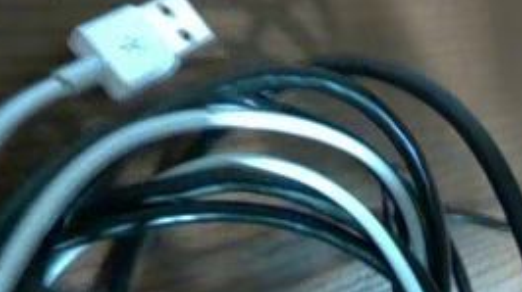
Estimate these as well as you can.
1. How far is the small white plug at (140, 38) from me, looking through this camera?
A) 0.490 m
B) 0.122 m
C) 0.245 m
B
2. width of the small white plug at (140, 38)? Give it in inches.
0.6 in
